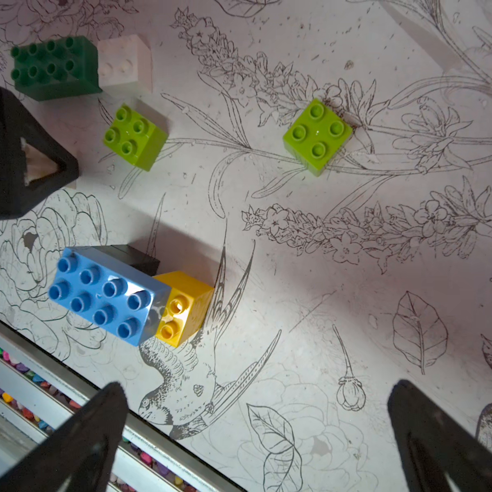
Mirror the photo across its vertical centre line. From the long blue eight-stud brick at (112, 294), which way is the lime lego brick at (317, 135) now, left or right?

left

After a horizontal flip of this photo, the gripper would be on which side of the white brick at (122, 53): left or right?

left

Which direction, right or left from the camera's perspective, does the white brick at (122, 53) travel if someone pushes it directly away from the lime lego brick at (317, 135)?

left

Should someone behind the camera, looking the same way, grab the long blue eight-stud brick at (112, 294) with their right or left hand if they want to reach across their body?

right

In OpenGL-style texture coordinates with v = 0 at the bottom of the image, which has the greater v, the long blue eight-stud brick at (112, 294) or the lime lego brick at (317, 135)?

the lime lego brick

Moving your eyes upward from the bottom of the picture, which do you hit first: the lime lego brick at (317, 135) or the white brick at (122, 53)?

the lime lego brick

